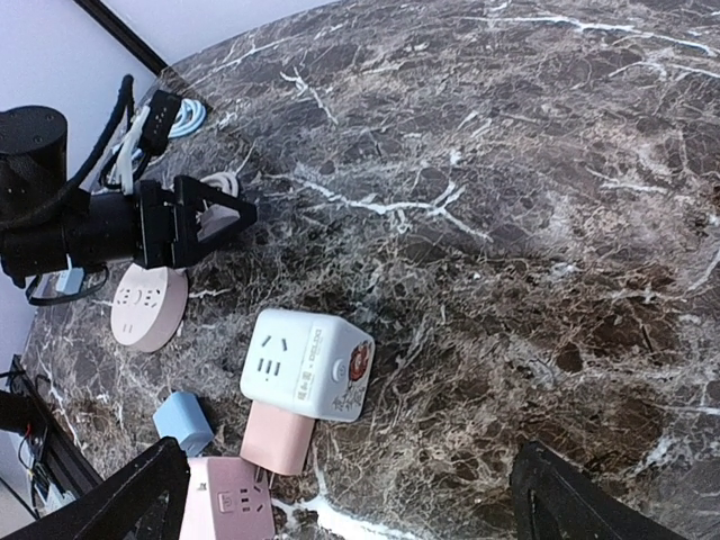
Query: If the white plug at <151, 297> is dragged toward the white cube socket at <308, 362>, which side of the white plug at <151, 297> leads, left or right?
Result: Right
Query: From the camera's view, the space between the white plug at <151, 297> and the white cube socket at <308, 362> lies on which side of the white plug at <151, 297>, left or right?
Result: Right
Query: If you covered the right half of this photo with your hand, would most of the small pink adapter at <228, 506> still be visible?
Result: Yes
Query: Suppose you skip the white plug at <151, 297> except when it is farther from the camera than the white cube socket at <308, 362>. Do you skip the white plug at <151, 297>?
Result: No
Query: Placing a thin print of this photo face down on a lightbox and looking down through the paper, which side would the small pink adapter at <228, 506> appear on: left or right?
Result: Right
